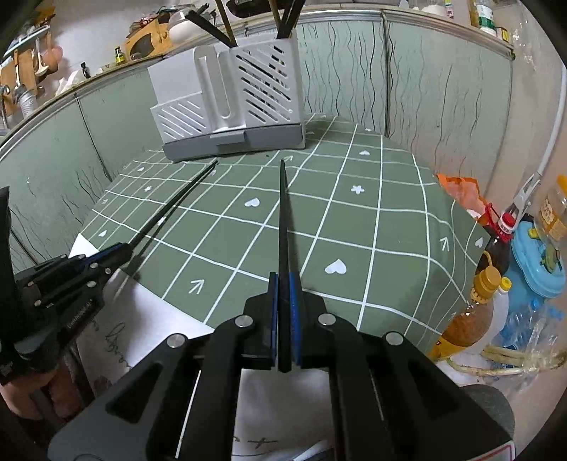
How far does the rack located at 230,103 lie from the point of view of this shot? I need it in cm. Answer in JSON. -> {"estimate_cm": 26.7}
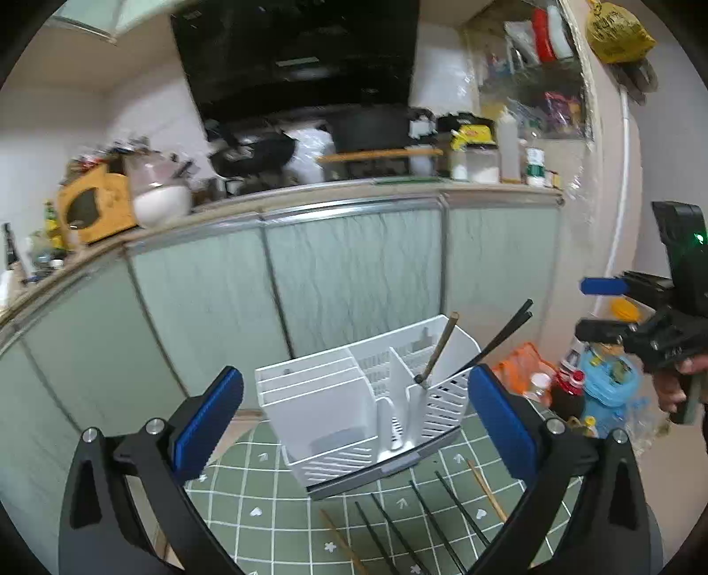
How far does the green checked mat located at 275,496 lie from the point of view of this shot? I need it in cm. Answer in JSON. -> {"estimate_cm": 28.9}
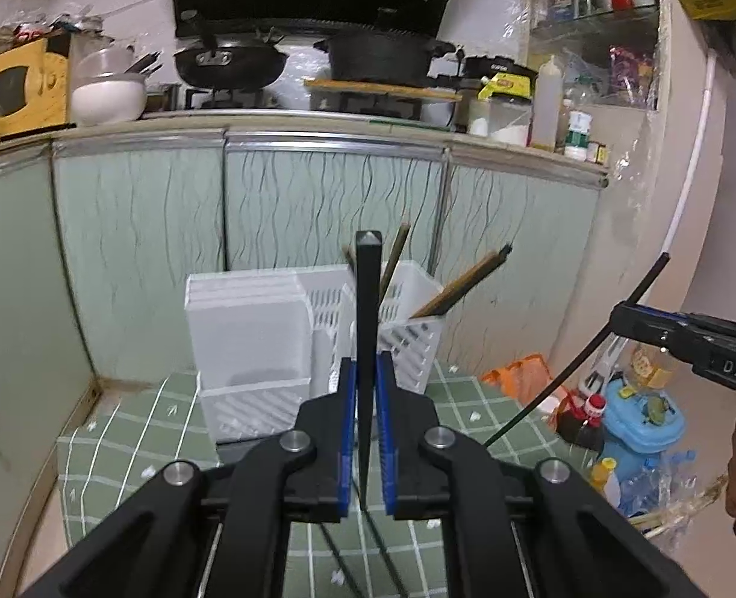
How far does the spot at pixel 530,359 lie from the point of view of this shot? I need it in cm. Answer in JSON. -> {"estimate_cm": 89.5}
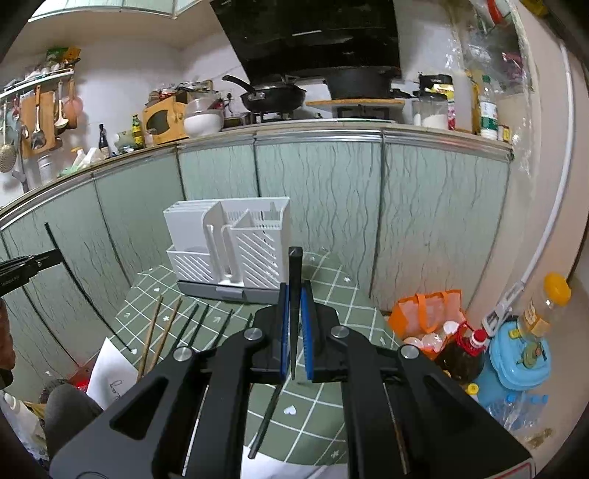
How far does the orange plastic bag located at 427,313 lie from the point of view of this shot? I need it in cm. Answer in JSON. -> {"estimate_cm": 58.7}
